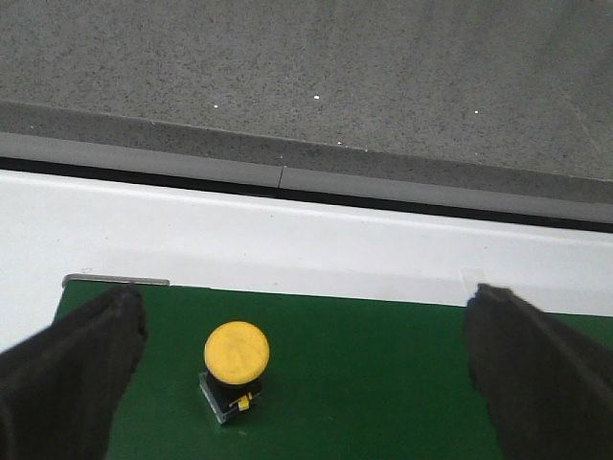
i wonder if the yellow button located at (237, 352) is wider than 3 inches no
